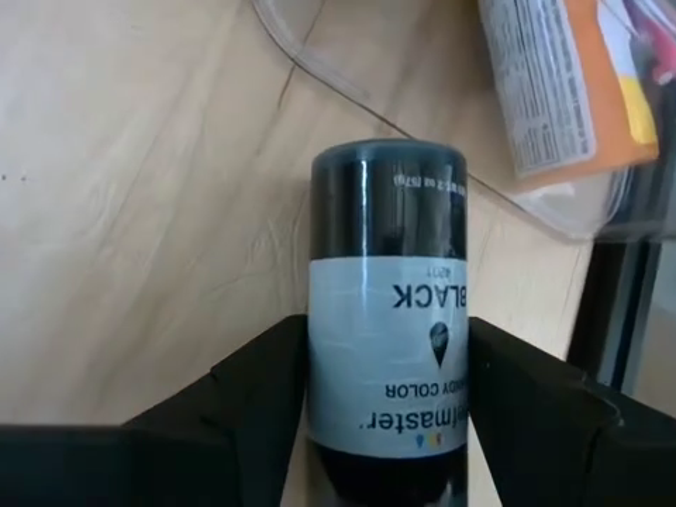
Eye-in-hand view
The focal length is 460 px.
> how far between the surface at column 183, row 286 and the surface at column 411, row 423
Give it in centimeters. Leave out the unit.
5
> For this image, is the surface at column 411, row 423 less than 20 centimeters away from the camera?
Yes
> how far between the surface at column 23, row 80 and the surface at column 342, row 283
Give it in centimeters. Leave out the unit.
7
> i need the depth for the surface at column 123, row 71
Give it in centimeters. Leave out the unit.
9
> please estimate depth for the surface at column 58, row 359
Give it in centimeters. Leave out the unit.
8
> Work out how far the surface at column 344, row 379 is from the surface at column 58, row 359. Give it in centimeters. Leave out the unit.
5
